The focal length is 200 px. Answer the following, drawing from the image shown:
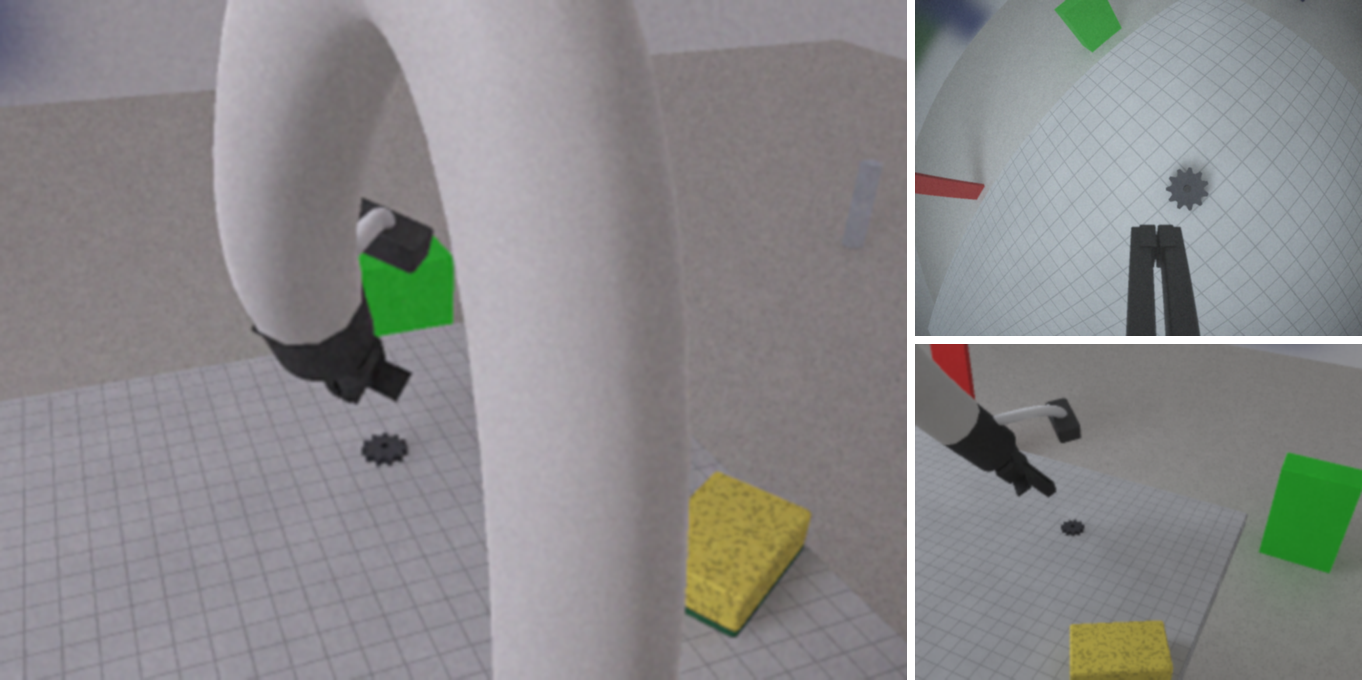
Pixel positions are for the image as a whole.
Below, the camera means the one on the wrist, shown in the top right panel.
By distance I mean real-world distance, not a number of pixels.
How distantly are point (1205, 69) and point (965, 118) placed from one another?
280.3 cm

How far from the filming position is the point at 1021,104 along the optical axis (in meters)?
1.50

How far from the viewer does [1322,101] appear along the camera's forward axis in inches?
5.86

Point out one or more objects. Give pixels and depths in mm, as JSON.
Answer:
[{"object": "gear", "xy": [1182, 183], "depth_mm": 171}]

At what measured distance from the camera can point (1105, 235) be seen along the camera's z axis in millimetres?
189

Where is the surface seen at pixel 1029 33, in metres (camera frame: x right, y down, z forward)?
(-1.243, -1.529, 1.737)

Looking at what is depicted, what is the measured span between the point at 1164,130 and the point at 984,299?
38.7 cm

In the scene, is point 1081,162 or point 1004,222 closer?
point 1081,162

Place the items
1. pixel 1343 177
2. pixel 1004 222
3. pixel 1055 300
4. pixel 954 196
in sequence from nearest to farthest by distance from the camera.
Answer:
pixel 1343 177
pixel 1055 300
pixel 1004 222
pixel 954 196

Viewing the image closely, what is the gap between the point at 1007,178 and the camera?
0.24 m

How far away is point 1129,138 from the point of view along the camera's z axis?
199 millimetres

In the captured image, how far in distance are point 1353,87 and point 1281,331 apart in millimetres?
290

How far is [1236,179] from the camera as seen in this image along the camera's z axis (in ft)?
0.54

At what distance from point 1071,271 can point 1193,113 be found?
0.21m

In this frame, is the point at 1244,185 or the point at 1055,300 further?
the point at 1055,300

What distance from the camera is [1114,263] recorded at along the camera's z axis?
0.598ft

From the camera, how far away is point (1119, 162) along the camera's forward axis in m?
0.20

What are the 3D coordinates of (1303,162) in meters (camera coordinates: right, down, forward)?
(0.156, -0.005, 0.149)
